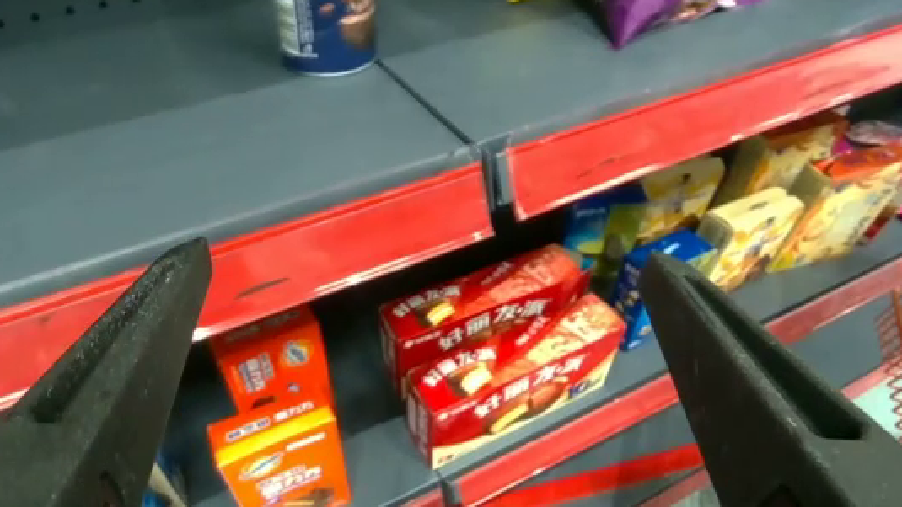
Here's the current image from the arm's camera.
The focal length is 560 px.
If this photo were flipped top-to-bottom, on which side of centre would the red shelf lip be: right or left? right
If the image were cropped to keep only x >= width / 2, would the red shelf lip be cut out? no
